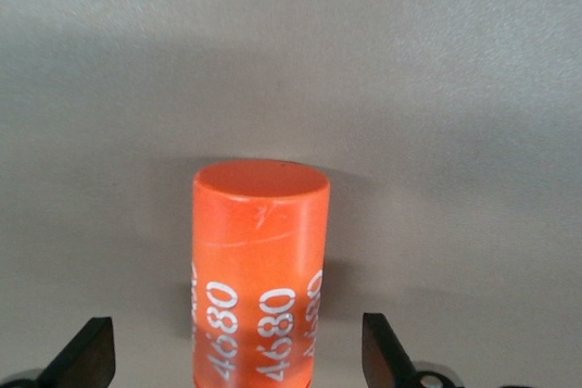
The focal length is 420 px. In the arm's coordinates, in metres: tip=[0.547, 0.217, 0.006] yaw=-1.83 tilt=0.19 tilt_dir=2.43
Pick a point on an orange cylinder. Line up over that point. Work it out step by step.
Orange cylinder: at (260, 209)
Where the gripper would land: (240, 324)
Offset right in the picture ≈ 0.011 m
Offset up in the picture ≈ 0.056 m
Picture right, in the arm's axes = (cos(yaw), sin(yaw)) = (cos(-1.83), sin(-1.83)) = (-0.256, -0.967)
Picture up, in the arm's axes = (-sin(yaw), cos(yaw)) = (0.967, -0.256)
Move = offset right × picture right + offset up × picture up = 0.011 × (-0.256, -0.967) + 0.056 × (0.967, -0.256) = (0.051, -0.025) m
Target = tip + move = (0.547, 0.217) + (0.051, -0.025) = (0.598, 0.192) m
Length of the move = √(0.051² + (-0.025)²) = 0.057 m
Already lined up (within 0.02 m)? 0.057 ≥ 0.02, so no
